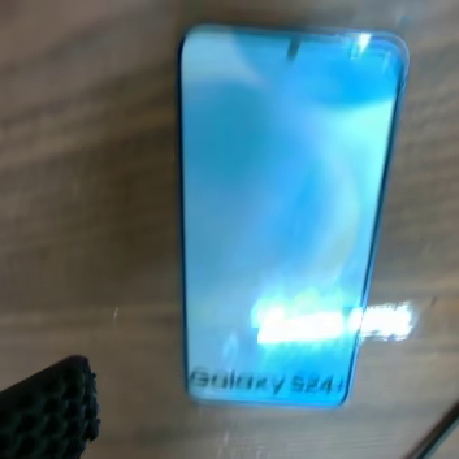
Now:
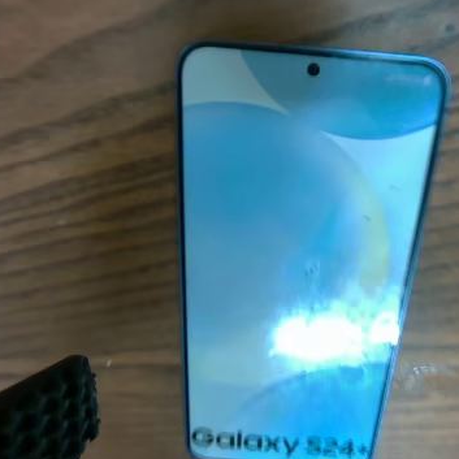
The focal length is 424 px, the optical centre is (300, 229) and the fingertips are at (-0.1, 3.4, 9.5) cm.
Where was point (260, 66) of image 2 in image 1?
[249, 47]
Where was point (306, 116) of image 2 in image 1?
[287, 91]
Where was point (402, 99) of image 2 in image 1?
[367, 77]
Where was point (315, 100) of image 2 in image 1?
[295, 77]
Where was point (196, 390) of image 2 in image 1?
[194, 337]
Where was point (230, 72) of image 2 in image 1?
[224, 51]
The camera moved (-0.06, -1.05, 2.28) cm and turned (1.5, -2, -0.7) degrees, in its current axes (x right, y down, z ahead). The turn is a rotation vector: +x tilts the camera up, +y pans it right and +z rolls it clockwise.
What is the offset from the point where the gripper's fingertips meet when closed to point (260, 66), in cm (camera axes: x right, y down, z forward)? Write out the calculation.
Same point in image 1: (249, 47)
Lens distortion: small
Without the rotation = (249, 47) rotated by (-1.5, 2, 0.7) degrees = (267, 60)
Disparity in x = 267 - 260 = 7 px, too small to triangulate
Estimated depth ≈ 11.2 cm
Right of the camera = (x - centre x) * depth / focal length = (260 - 300) * 11.2 / 424 = -1.1 cm
Down from the camera = (y - centre y) * depth / focal length = (66 - 229) * 11.2 / 424 = -4.3 cm
From the fingertips = (right, down, depth) - fingertips = (-1.1, -4.3, 11.2) - (-0.1, 3.4, 9.5) = (-1.0, -7.7, 1.7) cm
If I closed now, would that point be between the fingertips? no
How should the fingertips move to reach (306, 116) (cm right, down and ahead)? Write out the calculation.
Same point in image 1: (287, 91)
Lens distortion: small
Without the rotation = (287, 91) rotated by (-1.5, 2, 0.7) degrees = (303, 103)
Disparity in y = 103 - 116 = -13 px
Pixels from centre = 103 - 229 = -126 px
Depth = (focal length * move down - pixels from centre * move ahead) / disparity = (424 * (-1.05) - (-126) * 2.28) / (-13) = (-445.2 - (-287.28)) / (-13) = -157.92 / (-13) = 12.1 cm
Right of the camera = (x - centre x) * depth / focal length = (306 - 300) * 12.1 / 424 = 0.2 cm
Down from the camera = (y - centre y) * depth / focal length = (116 - 229) * 12.1 / 424 = -3.2 cm
From the fingertips = (right, down, depth) - fingertips = (0.2, -3.2, 12.1) - (-0.1, 3.4, 9.5) = (0.3, -6.6, 2.6) cm
If I closed now, would that point be between the fingertips? no
